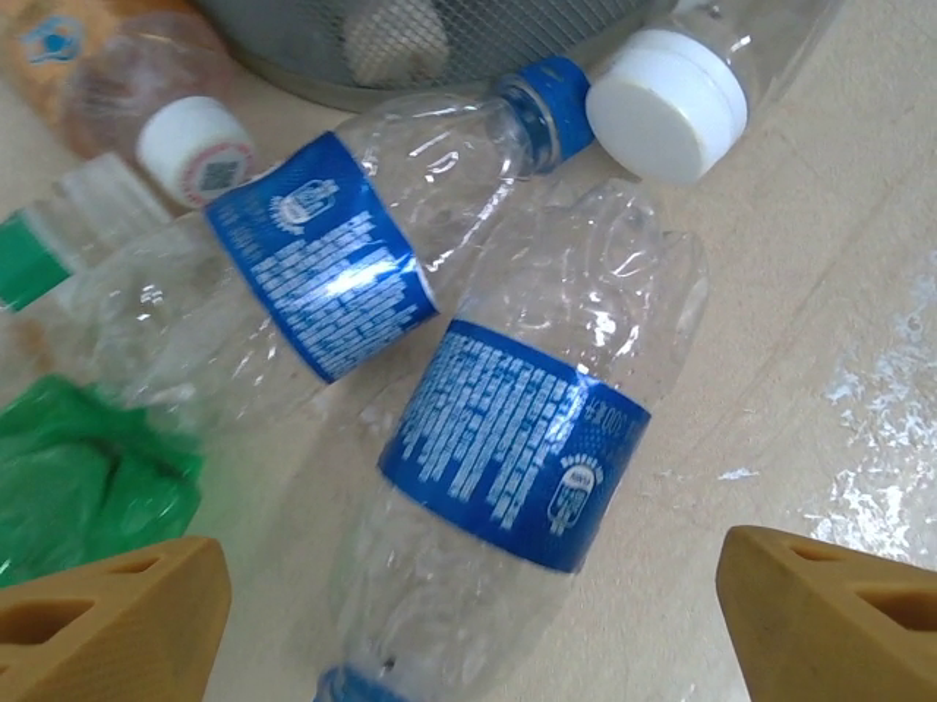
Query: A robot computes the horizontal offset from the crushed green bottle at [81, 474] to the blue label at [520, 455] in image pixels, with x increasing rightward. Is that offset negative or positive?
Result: Positive.
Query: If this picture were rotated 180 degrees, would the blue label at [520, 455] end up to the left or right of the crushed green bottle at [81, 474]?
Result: Left.
